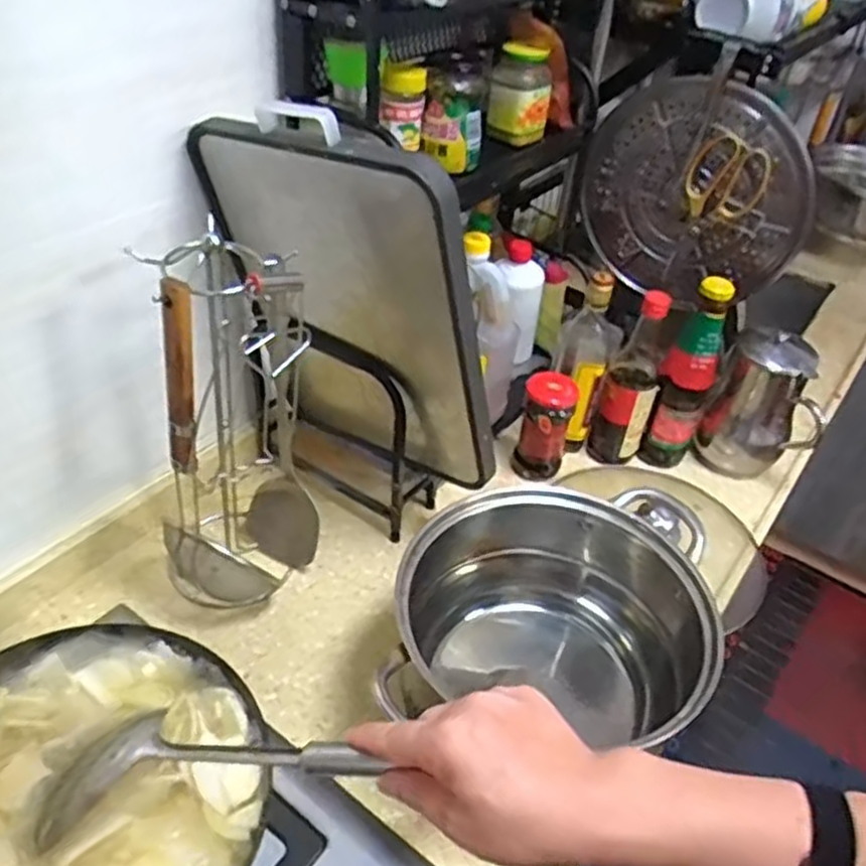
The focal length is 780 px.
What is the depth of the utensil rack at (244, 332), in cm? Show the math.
Edges: (210, 230), (258, 603)
Physical size ≈ 37.5 cm
Size in the image = √((258 − 210)² + (603 − 230)²) = 376 px
Distance from the camera = focal length × physical size ÷ size in the image = 780 × 37.5 ÷ 376 = 77.8 cm
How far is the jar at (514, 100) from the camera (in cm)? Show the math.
Edges: (526, 44), (512, 146)
Physical size ≈ 12.9 cm
Size in the image = √((526 − 512)² + (146 − 44)²) = 103 px
Distance from the camera = focal length × physical size ÷ size in the image = 780 × 12.9 ÷ 103 = 97.7 cm
